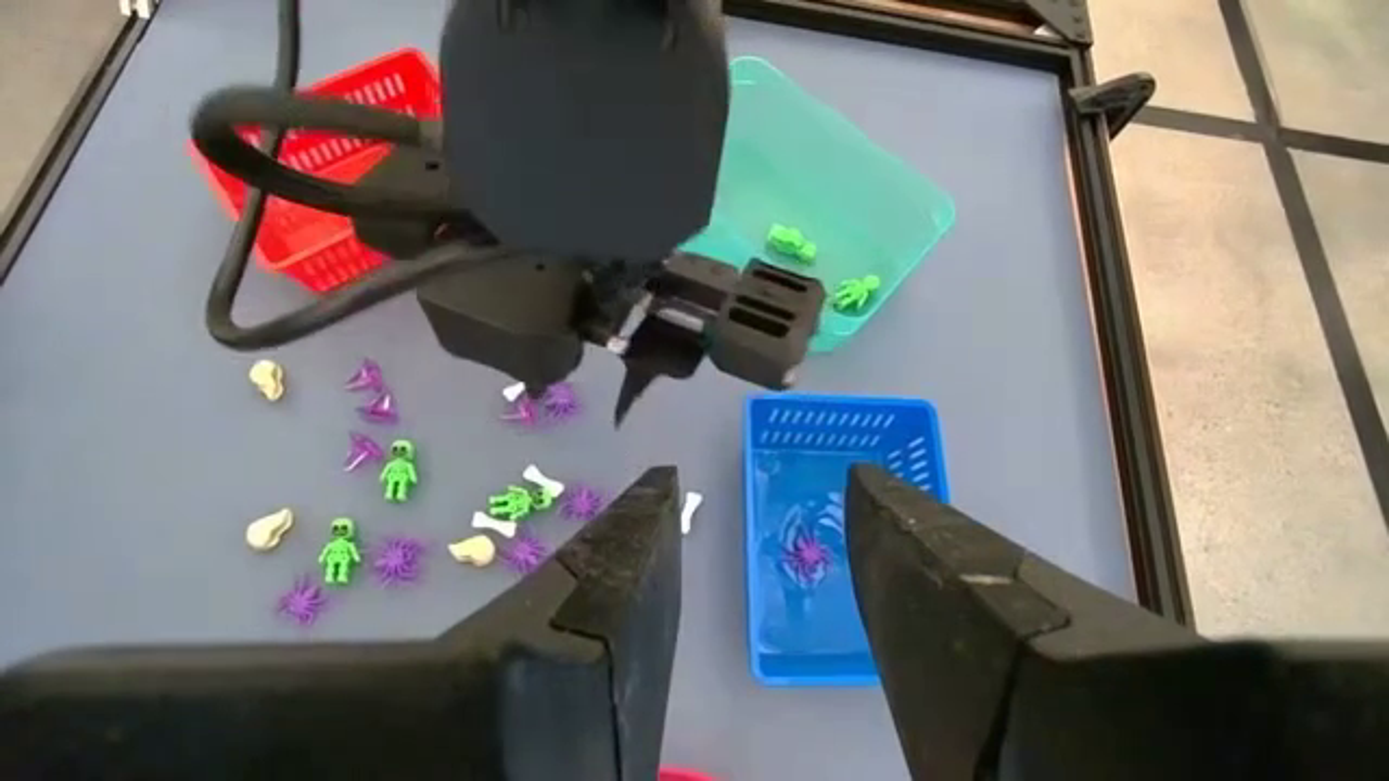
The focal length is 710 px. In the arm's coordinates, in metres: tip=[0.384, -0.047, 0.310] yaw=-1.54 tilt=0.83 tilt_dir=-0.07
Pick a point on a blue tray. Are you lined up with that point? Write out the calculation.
Blue tray: at (812, 434)
Spot straight below the gripper: (645, 675)
Error right in the picture ≈ 0.095 m
Error up in the picture ≈ 0.135 m
Picture right, in the arm's axes = (cos(yaw), sin(yaw)) = (cos(-1.54), sin(-1.54)) = (0.031, -1.000)
Picture up, in the arm's axes = (-sin(yaw), cos(yaw)) = (1.000, 0.031)
Move = error right × picture right + error up × picture up = 0.095 × (0.031, -1.000) + 0.135 × (1.000, 0.031) = (0.138, -0.091) m
Target = tip + move = (0.384, -0.047) + (0.138, -0.091) = (0.522, -0.138) m
Distance to move = √(0.138² + (-0.091)²) = 0.165 m
Lined up (within 0.02 m)? 0.165 ≥ 0.02, so no
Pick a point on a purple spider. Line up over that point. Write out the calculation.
Purple spider: at (300, 604)
Spot straight below the gripper: (645, 675)
Error right in the picture ≈ -0.185 m
Error up in the picture ≈ 0.032 m
Picture right, in the arm's axes = (cos(yaw), sin(yaw)) = (cos(-1.54), sin(-1.54)) = (0.031, -1.000)
Picture up, in the arm's axes = (-sin(yaw), cos(yaw)) = (1.000, 0.031)
Move = error right × picture right + error up × picture up = -0.185 × (0.031, -1.000) + 0.032 × (1.000, 0.031) = (0.026, 0.186) m
Target = tip + move = (0.384, -0.047) + (0.026, 0.186) = (0.410, 0.139) m
Distance to move = √(0.026² + 0.186²) = 0.188 m
Already lined up (within 0.02 m)? 0.188 ≥ 0.02, so no
